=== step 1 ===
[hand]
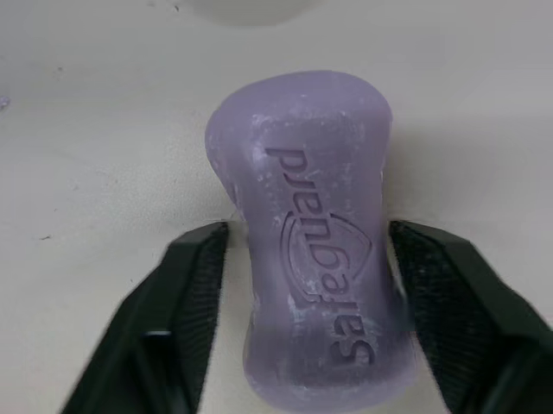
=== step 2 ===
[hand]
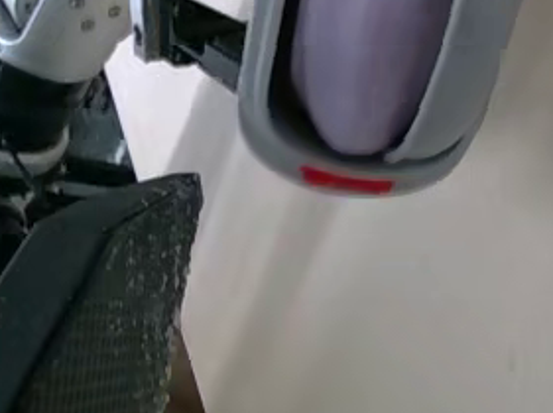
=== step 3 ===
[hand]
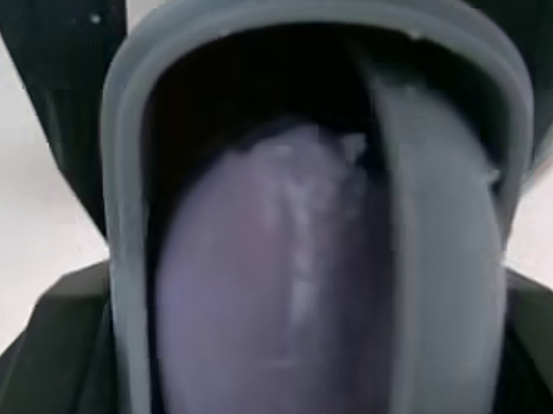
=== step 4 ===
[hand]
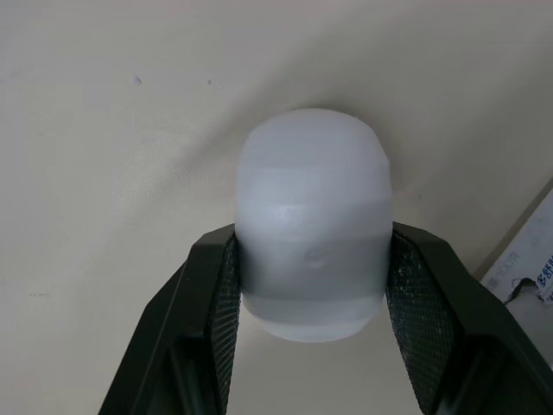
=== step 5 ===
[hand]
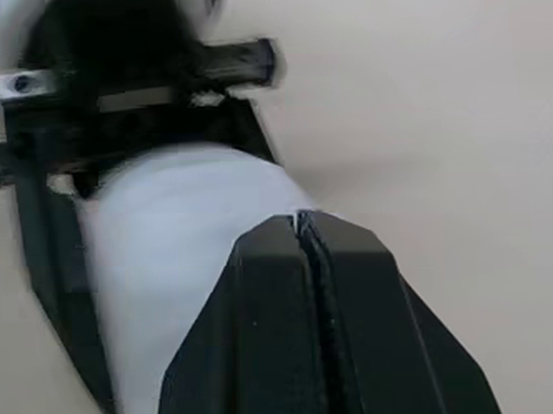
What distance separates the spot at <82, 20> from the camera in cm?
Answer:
15.6 centimeters
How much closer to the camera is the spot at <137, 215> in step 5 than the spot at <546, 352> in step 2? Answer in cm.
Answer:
3.6 centimeters
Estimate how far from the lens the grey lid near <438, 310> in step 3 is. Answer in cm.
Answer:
6.0 centimeters
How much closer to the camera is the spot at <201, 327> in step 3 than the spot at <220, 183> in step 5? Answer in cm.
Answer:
6.8 centimeters
